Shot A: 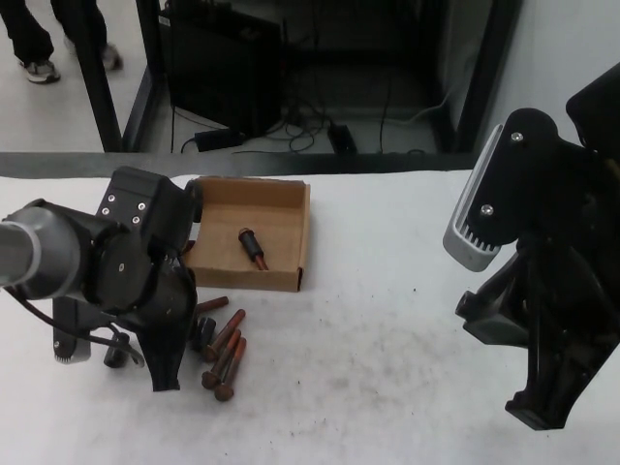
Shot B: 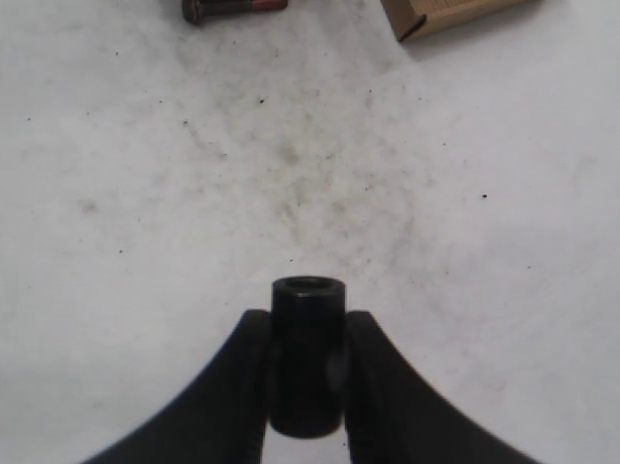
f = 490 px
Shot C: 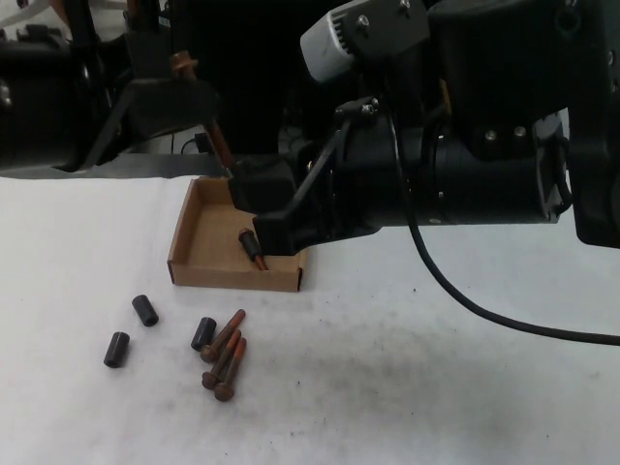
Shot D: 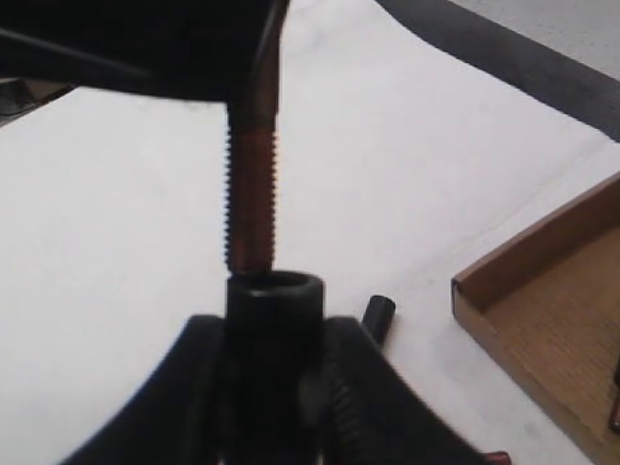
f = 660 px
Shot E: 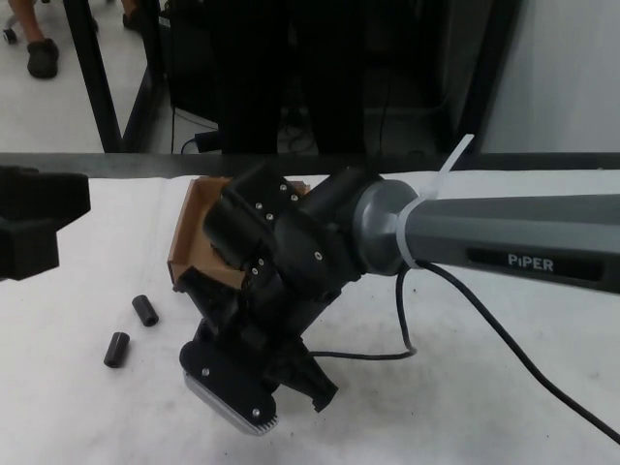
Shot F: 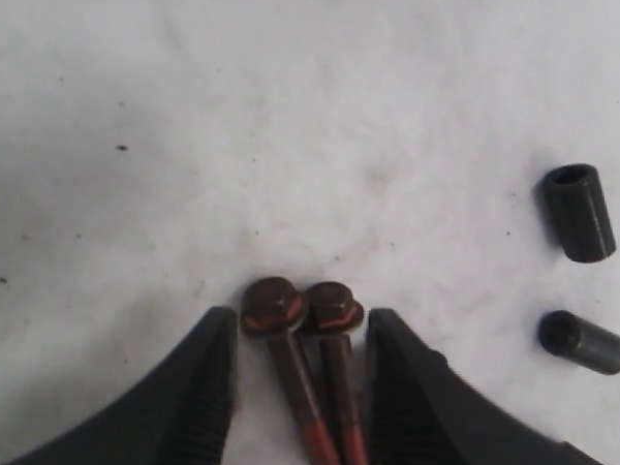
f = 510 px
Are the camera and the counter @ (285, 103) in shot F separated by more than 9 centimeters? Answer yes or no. Yes.
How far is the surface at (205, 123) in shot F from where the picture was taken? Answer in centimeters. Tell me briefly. Approximately 13.5 centimeters.
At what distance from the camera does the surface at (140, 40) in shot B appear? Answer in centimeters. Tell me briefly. 32.9 centimeters, roughly.
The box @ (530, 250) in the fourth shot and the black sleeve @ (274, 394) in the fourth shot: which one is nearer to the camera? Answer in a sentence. Pretty sure it's the black sleeve.
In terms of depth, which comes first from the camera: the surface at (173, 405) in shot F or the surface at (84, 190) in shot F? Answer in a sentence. The surface at (173, 405) in shot F sits closer.
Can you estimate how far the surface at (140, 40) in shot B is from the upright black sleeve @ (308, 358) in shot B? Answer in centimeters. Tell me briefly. About 29.3 centimeters.
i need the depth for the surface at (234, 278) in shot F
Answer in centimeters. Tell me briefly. Approximately 14.8 centimeters.
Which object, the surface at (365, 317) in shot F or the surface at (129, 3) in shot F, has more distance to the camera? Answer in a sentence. My answer is the surface at (365, 317) in shot F.
